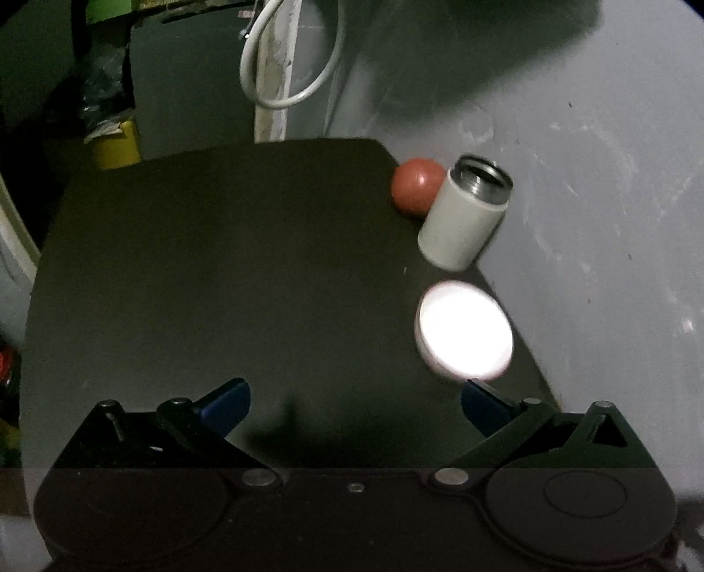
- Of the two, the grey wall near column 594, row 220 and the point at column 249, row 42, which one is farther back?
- the point at column 249, row 42
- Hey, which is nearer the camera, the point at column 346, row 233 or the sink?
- not found
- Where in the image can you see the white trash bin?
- white trash bin not visible
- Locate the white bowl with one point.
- column 464, row 337
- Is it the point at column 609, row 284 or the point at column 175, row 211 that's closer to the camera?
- the point at column 609, row 284
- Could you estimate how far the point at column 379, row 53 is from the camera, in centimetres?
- 41.2 cm
